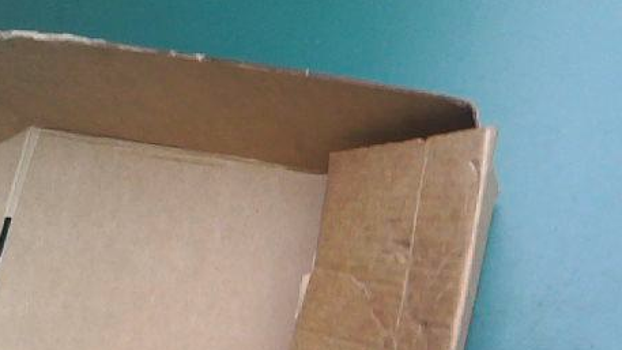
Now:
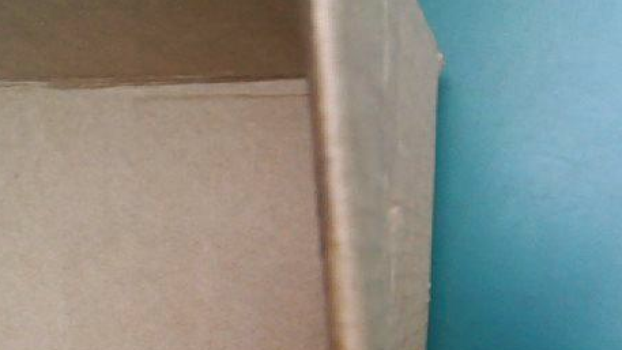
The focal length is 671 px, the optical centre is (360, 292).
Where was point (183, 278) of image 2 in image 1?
[279, 312]
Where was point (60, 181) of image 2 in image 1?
[206, 264]
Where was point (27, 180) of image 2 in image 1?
[186, 265]
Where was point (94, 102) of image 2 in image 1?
[227, 221]
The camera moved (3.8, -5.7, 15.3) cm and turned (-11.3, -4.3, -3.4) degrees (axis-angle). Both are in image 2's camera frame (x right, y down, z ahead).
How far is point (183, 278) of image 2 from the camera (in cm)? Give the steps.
Same point in image 1: (279, 312)
Lens distortion: small
Without the rotation = (279, 312) rotated by (11.3, 4.3, 3.4) degrees = (332, 175)
Parallax in x = 332 − 183 = 149 px
Pixels from centre = 332 − 360 = -28 px
Depth = (focal length × move right − pixels from centre × move ahead) / parallax = (671 × 3.8 − (-28) × 15.3) / 149 = (2549.8 − (-428.4)) / 149 = 2978.2 / 149 = 20.0 cm
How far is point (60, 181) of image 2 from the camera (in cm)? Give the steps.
Same point in image 1: (206, 264)
Lens distortion: small
Without the rotation = (206, 264) rotated by (11.3, 4.3, 3.4) degrees = (261, 122)
Parallax in x = 261 − 60 = 201 px
Pixels from centre = 261 − 360 = -99 px
Depth = (focal length × move right − pixels from centre × move ahead) / parallax = (671 × 3.8 − (-99) × 15.3) / 201 = (2549.8 − (-1514.7)) / 201 = 4064.5 / 201 = 20.2 cm
